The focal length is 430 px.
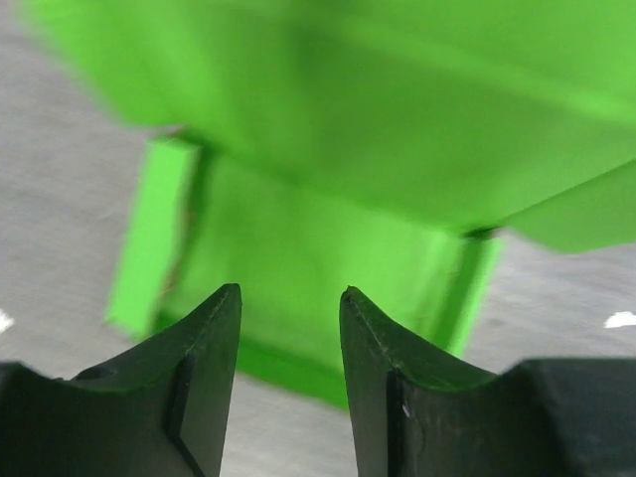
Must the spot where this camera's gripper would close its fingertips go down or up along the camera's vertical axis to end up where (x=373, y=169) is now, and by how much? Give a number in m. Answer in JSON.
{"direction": "up", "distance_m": 0.042}

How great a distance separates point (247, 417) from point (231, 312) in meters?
0.096

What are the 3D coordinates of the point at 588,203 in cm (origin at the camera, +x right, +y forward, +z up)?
(6.8, 11.0, 0.9)

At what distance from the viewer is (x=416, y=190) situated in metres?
0.148

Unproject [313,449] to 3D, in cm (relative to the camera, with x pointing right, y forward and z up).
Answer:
(-0.2, 19.7, -9.8)

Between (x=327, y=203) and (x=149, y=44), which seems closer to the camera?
(x=149, y=44)

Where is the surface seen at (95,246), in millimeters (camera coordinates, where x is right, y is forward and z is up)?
(-101, 190, -4)

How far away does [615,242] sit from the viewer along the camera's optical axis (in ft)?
0.386

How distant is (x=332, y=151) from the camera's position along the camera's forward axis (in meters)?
0.136

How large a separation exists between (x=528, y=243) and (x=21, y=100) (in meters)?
0.228

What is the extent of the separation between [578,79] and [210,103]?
9.4cm

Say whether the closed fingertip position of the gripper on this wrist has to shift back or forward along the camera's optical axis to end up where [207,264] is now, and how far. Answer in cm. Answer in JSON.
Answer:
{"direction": "forward", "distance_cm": 3.9}

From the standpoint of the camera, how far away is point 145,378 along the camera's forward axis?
70mm

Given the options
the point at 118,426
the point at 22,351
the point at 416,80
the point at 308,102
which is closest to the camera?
the point at 118,426

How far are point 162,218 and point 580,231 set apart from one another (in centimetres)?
13.4

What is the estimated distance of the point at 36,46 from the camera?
18.0 cm

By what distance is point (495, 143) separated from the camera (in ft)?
0.334

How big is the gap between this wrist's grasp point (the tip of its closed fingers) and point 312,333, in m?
0.047

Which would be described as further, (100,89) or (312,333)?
(312,333)

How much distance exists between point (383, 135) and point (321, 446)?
0.148 metres

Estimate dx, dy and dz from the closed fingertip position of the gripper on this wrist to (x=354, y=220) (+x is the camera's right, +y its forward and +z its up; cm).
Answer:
(2.6, 3.3, 2.8)

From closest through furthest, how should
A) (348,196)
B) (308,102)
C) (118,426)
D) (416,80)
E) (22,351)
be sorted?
(118,426) < (416,80) < (308,102) < (348,196) < (22,351)

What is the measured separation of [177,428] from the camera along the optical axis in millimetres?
69

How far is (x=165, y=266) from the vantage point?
15.6cm

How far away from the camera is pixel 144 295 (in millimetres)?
158

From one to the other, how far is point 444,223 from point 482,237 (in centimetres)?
1.5

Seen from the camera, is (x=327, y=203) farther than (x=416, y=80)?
Yes
